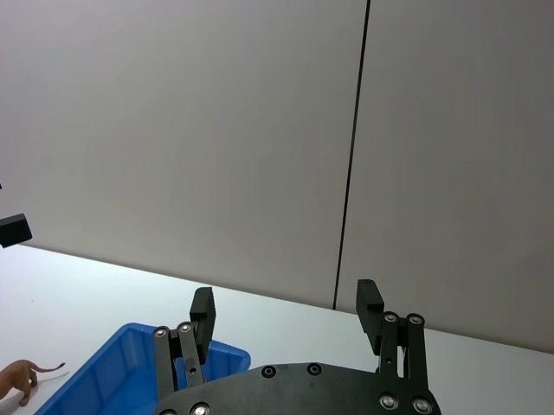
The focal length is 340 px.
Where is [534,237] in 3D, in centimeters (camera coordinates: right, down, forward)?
(34.3, 3.9, 44.7)

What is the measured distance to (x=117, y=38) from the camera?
53.0 cm

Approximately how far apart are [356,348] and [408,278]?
5.27 inches

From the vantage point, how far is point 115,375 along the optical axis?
422mm

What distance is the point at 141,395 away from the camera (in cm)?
42.1

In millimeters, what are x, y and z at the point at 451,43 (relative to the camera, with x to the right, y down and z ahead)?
(209, -195, 400)

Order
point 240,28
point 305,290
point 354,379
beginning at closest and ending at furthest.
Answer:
point 354,379 → point 240,28 → point 305,290

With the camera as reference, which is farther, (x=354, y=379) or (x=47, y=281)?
(x=47, y=281)

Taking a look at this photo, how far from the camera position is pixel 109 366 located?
1.351ft

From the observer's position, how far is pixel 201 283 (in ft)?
2.127

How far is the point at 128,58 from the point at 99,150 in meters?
0.176

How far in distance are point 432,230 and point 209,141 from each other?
36.5 centimetres

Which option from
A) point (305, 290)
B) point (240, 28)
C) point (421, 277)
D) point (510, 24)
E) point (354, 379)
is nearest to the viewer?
point (354, 379)

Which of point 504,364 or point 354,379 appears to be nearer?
point 354,379

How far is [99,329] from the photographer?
1.738 feet

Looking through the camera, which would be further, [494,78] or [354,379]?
[494,78]

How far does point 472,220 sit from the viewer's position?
0.466m

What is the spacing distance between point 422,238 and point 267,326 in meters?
0.274

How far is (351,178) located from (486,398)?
334 mm

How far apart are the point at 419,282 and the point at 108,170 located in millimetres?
571

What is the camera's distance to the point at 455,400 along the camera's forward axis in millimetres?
427

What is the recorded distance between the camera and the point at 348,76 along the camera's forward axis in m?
0.451

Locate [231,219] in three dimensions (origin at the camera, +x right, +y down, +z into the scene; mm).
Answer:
(-75, 20, 591)
